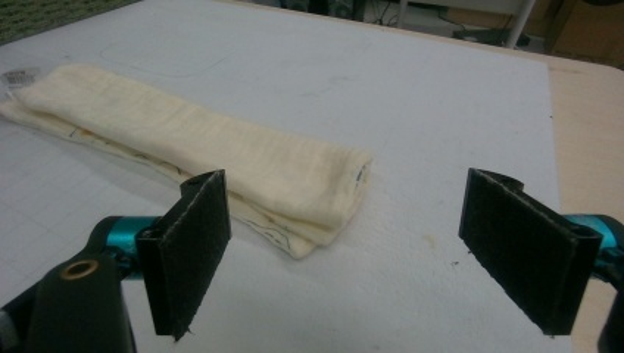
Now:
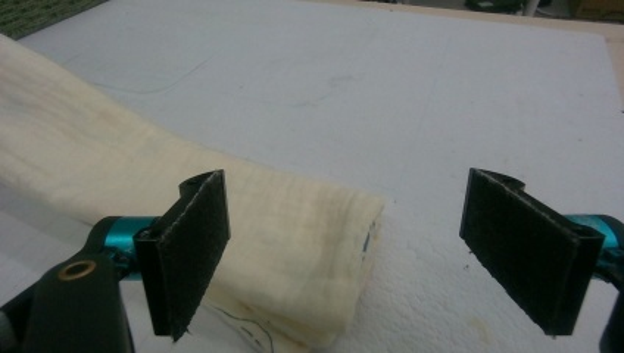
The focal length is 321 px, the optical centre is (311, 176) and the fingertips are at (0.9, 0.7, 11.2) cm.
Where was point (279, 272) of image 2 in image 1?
[296, 195]
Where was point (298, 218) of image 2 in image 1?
[309, 164]
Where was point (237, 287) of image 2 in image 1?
[265, 201]
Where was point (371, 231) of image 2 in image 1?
[363, 170]
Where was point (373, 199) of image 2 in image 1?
[364, 153]
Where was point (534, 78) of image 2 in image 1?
[491, 89]
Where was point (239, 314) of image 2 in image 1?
[263, 224]
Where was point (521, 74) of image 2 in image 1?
[481, 85]
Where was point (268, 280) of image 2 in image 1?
[288, 197]
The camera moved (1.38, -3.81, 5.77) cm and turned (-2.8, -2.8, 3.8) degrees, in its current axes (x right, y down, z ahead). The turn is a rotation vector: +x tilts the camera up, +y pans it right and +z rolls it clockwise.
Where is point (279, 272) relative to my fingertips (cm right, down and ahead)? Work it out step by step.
Match in image 1: (296, 195)
Lens distortion: small
Without the rotation = (296, 195) rotated by (2.8, 2.8, -3.8) degrees = (312, 180)
Shift in y = 180 - 272 = -92 px
Pixels from centre = 180 - 176 = 4 px
Depth = (focal length * move down - pixels from centre * move ahead) / shift = (321 * (-3.81) - 4 * 5.77) / (-92) = (-1223.01 - 23.08) / (-92) = -1246.09 / (-92) = 13.5 cm
Right of the camera = (x - centre x) * depth / focal length = (279 - 311) * 13.5 / 321 = -1.3 cm
Down from the camera = (y - centre y) * depth / focal length = (272 - 176) * 13.5 / 321 = 4.0 cm
From the fingertips = (right, down, depth) - fingertips = (-1.3, 4.0, 13.5) - (0.9, 0.7, 11.2) = (-2.2, 3.3, 2.3) cm
Is that point where the fingertips would close? no
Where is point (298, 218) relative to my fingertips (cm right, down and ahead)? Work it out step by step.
Match in image 1: (309, 164)
Lens distortion: small
Without the rotation = (309, 164) rotated by (2.8, 2.8, -3.8) degrees = (323, 148)
Shift in y = 148 - 218 = -70 px
Pixels from centre = 148 - 176 = -28 px
Depth = (focal length * move down - pixels from centre * move ahead) / shift = (321 * (-3.81) - (-28) * 5.77) / (-70) = (-1223.01 - (-161.56)) / (-70) = -1061.45 / (-70) = 15.2 cm
Right of the camera = (x - centre x) * depth / focal length = (298 - 311) * 15.2 / 321 = -0.6 cm
Down from the camera = (y - centre y) * depth / focal length = (218 - 176) * 15.2 / 321 = 2.0 cm
From the fingertips = (right, down, depth) - fingertips = (-0.6, 2.0, 15.2) - (0.9, 0.7, 11.2) = (-1.5, 1.3, 4.0) cm
Is that point where the fingertips would close? no
